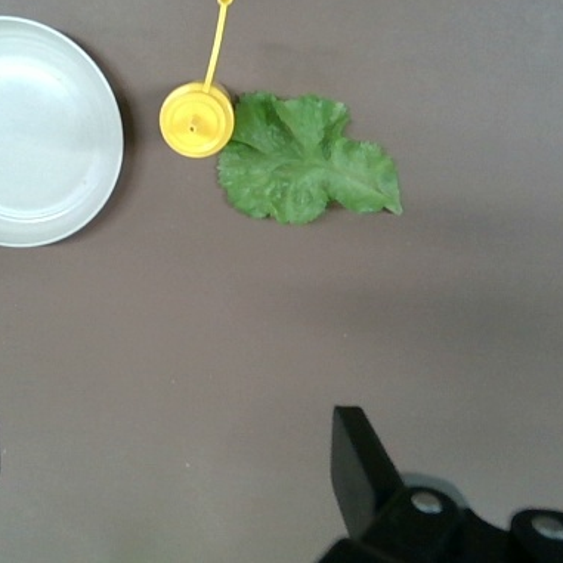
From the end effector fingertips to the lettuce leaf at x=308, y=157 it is 362 millimeters.
